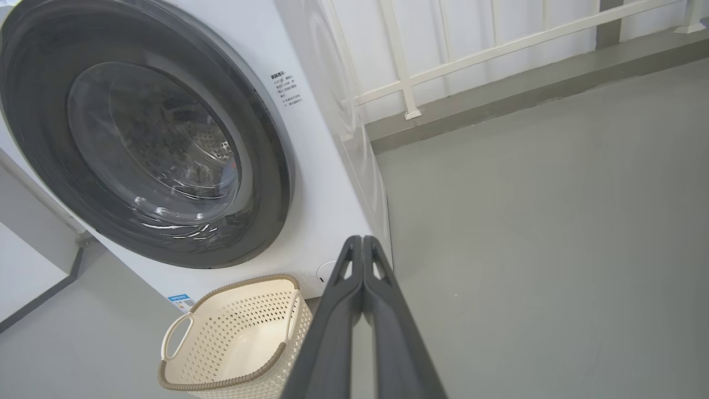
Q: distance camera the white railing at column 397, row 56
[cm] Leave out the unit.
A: 94.8
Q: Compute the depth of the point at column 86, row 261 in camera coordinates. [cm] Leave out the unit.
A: 128.5
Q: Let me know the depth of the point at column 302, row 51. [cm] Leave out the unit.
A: 36.8
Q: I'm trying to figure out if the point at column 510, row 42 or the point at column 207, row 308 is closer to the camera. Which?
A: point at column 207, row 308
